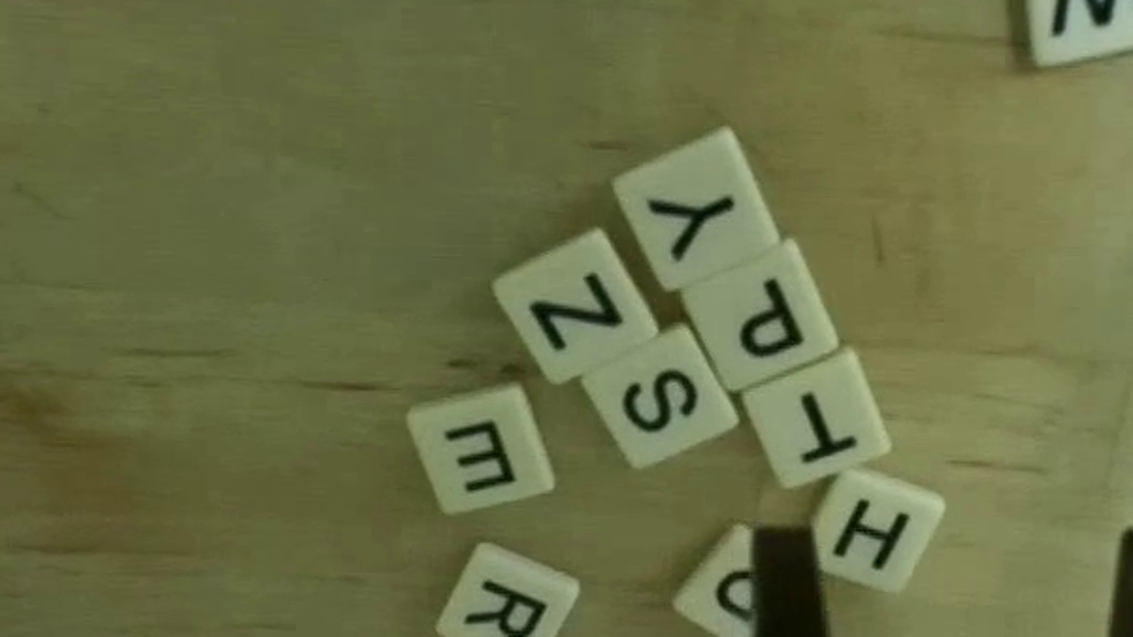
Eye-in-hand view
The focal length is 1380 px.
1. the tile at 481,457, width
Use meters. No need to be exact. Tell me briefly.
It measures about 0.02 m.
2. What's the range from the camera to the tile at 481,457? Use meters. No need to be exact. Tell me briefly.
It's 0.22 m away.
